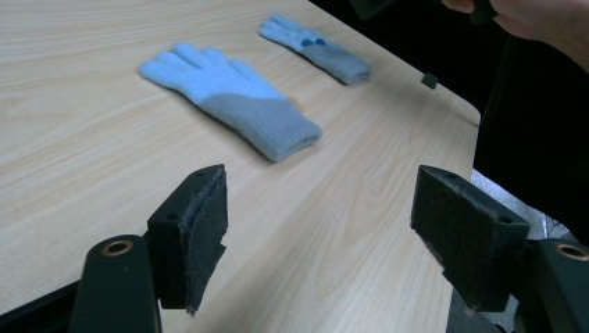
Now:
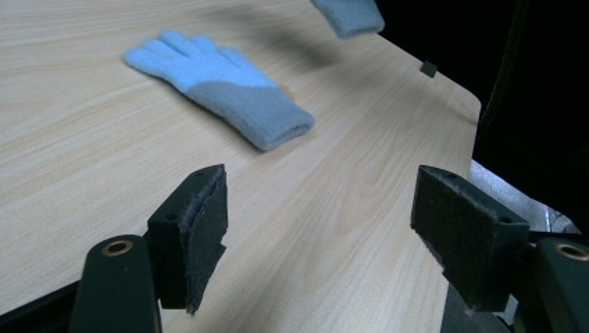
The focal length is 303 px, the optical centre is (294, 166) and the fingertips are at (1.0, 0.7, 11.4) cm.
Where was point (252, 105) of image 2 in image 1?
[263, 117]
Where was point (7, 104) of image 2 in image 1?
[32, 116]
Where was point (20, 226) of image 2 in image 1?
[48, 234]
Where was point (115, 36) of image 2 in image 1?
[131, 49]
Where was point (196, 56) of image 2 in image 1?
[208, 68]
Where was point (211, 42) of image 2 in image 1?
[222, 54]
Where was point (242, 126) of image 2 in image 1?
[254, 138]
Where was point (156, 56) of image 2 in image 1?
[170, 68]
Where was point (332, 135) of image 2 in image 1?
[338, 146]
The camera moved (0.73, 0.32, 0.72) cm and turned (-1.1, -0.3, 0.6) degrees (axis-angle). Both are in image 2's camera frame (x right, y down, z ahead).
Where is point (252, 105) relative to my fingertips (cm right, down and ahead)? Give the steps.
Match in image 1: (263, 117)
Lens distortion: small
With the camera's turn undone = (263, 117) rotated by (1.1, 0.3, -0.6) degrees = (264, 111)
Parallax in x = 264 - 252 = 12 px
Pixels from centre = 264 - 294 = -30 px
Depth = (focal length · move right - pixels from centre · move ahead) / parallax = (303 · 0.73 - (-30) · 0.72) / 12 = (221.19 - (-21.6)) / 12 = 242.79 / 12 = 20.2 cm
Right of the camera = (x - centre x) · depth / focal length = (252 - 294) · 20.2 / 303 = -2.8 cm
Down from the camera = (y - centre y) · depth / focal length = (105 - 166) · 20.2 / 303 = -4.1 cm
From the fingertips = (right, down, depth) - fingertips = (-2.8, -4.1, 20.2) - (1.0, 0.7, 11.4) = (-3.8, -4.8, 8.8) cm
Is that point where the fingertips would close? no
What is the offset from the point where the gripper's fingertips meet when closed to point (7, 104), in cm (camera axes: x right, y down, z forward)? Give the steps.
Match in image 1: (32, 116)
Lens distortion: small
With the camera's turn undone = (32, 116) rotated by (1.1, 0.3, -0.6) degrees = (33, 113)
Parallax in x = 33 - 7 = 26 px
Pixels from centre = 33 - 294 = -261 px
Depth = (focal length · move right - pixels from centre · move ahead) / parallax = (303 · 0.73 - (-261) · 0.72) / 26 = (221.19 - (-187.92)) / 26 = 409.11 / 26 = 15.7 cm
Right of the camera ≈ -15.0 cm
Down from the camera ≈ -3.3 cm
From the fingertips = (right, down, depth) - fingertips = (-15.0, -3.3, 15.7) - (1.0, 0.7, 11.4) = (-16.0, -4.0, 4.3) cm
Is that point where the fingertips would close? no
